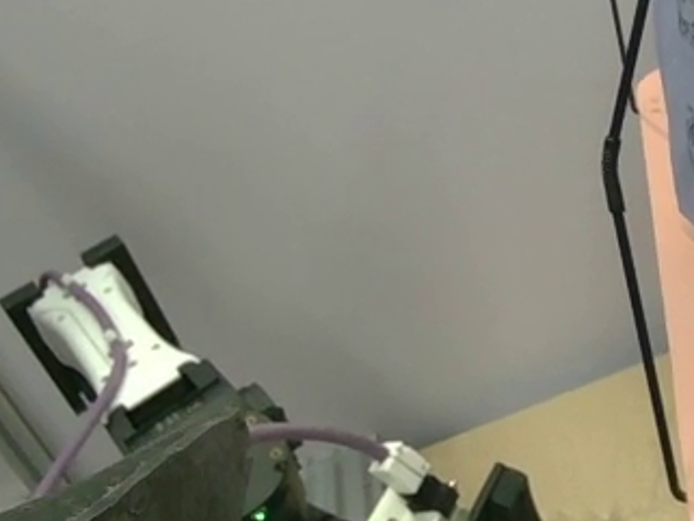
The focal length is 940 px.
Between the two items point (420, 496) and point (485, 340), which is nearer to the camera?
point (420, 496)

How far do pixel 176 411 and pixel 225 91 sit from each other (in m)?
0.363

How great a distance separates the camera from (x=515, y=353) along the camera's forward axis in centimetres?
99.0

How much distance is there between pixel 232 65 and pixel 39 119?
16.9cm

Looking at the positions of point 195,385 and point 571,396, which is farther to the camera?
point 571,396

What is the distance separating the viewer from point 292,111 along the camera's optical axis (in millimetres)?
854

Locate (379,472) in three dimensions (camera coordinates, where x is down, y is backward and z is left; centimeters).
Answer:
(8.9, -40.8, -1.5)

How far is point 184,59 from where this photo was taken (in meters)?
0.829

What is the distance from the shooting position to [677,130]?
0.315m

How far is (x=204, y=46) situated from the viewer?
823 millimetres

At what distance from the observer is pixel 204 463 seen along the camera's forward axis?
129 mm

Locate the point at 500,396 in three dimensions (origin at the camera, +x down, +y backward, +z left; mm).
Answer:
(147, -1017, -168)

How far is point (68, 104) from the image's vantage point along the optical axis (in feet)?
2.784

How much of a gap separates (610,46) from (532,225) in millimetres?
195

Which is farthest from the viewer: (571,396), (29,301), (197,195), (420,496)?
(571,396)

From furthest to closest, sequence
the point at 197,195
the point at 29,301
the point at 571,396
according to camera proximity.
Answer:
the point at 571,396 > the point at 197,195 > the point at 29,301

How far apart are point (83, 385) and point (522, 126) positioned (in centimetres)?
43.5

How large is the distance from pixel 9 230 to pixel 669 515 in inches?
25.06

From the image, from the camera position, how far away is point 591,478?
86.5 cm

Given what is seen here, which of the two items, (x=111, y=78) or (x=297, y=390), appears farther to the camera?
(x=297, y=390)

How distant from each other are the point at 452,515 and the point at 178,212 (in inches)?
21.27

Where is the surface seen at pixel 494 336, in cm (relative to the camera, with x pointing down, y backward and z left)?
(7.9, -97.9, -15.5)

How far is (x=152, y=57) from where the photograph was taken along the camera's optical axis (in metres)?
0.827
